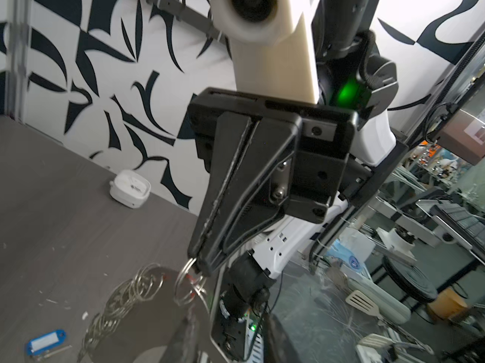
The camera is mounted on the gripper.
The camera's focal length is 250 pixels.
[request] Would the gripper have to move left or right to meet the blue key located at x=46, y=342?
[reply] left
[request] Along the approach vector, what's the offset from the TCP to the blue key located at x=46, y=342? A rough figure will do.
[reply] 18 centimetres
